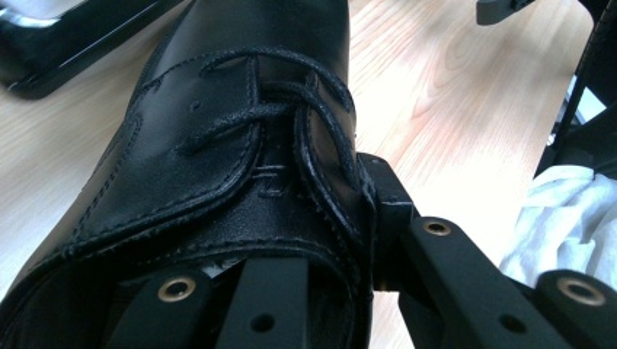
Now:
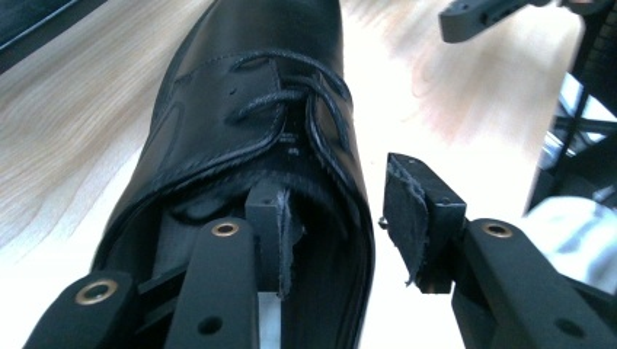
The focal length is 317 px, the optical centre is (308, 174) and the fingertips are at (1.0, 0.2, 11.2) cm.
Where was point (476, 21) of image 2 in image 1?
[506, 5]
